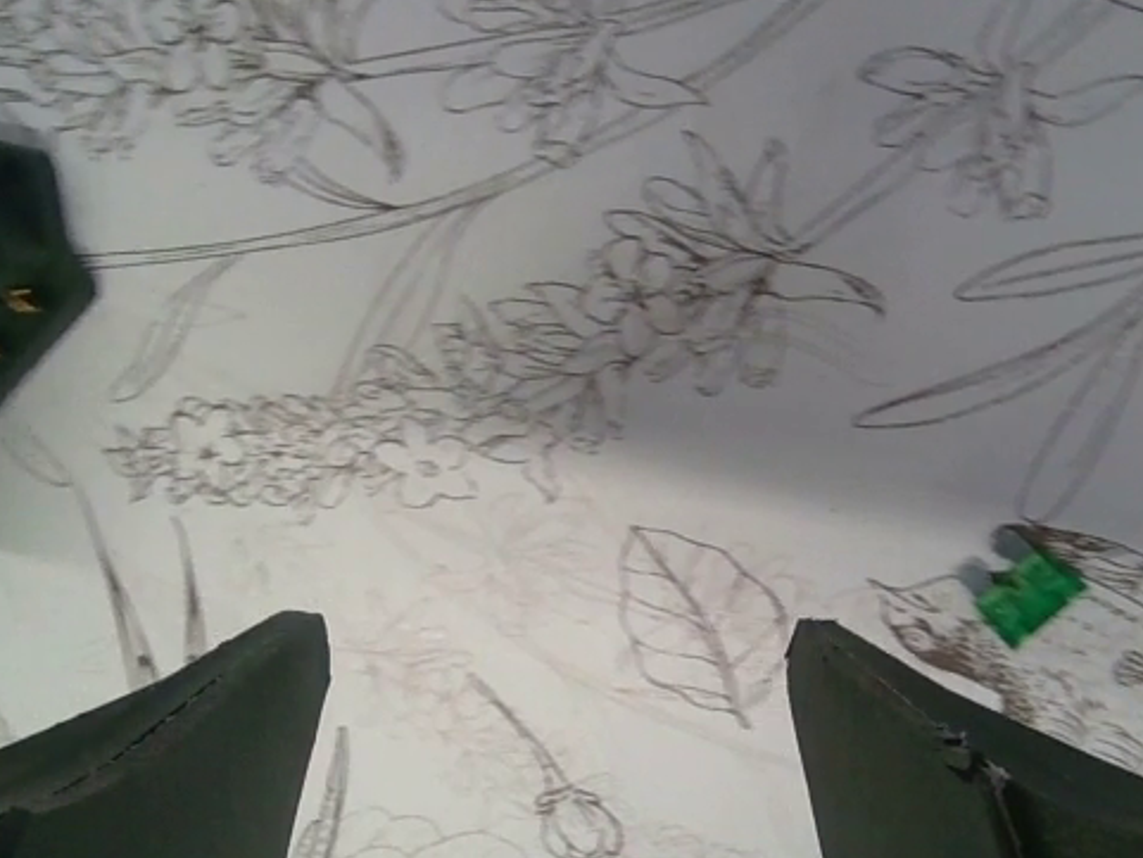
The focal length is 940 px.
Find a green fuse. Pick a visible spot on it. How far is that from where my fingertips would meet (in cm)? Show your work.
Where the fingertips would meet: pixel (535, 639), depth ~ 14.9 cm
Green fuse: pixel (1020, 597), depth ~ 18.3 cm
Forward = object depth - fingertip depth = 18.3 - 14.9 = 3.4 cm
Right of the fingertips ~ 9.4 cm
Down from the fingertips ~ -0.4 cm
Straight-line distance = sqrt(forward**2 + right**2 + down**2) = sqrt(3.4**2 + 9.4**2 + (-0.4)**2) = 10.0 cm
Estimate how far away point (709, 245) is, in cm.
17.7
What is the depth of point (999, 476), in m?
0.179
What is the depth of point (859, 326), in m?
0.176
